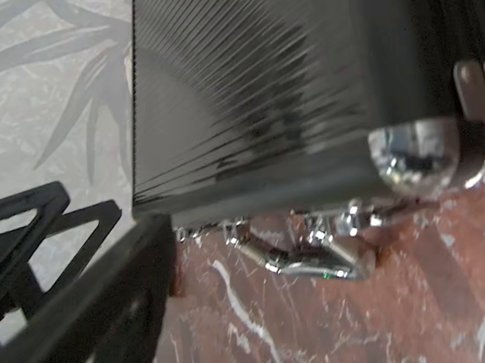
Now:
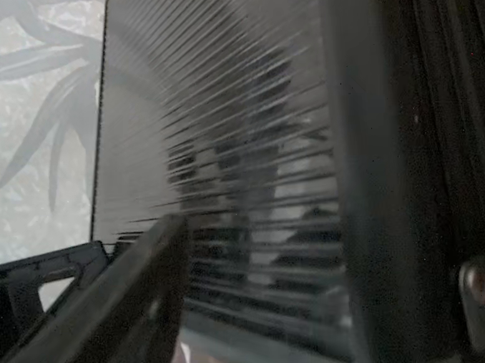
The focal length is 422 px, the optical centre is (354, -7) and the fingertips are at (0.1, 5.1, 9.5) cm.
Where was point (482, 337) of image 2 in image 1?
[474, 112]
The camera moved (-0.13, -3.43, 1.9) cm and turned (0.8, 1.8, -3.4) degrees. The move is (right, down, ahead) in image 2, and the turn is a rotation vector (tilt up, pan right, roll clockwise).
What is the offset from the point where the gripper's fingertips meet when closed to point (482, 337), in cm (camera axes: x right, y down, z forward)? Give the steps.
Match in image 1: (474, 112)
Lens distortion: small
Corrected for the turn = (474, 112) rotated by (-0.8, -1.8, 3.4) degrees = (453, 124)
Disparity in y = 124 - 337 = -213 px
Pixels from centre = 124 - (-7) = 131 px
Depth = (focal length * move down - pixels from centre * move ahead) / disparity = (422 * (-3.43) - 131 * 1.9) / (-213) = (-1447.46 - 248.9) / (-213) = -1696.36 / (-213) = 8.0 cm
Right of the camera ≈ 2.4 cm
Down from the camera ≈ 6.1 cm
From the fingertips = (right, down, depth) - fingertips = (2.4, 6.1, 8.0) - (0.1, 5.1, 9.5) = (2.3, 1.0, -1.5) cm
Between the fingers? maybe
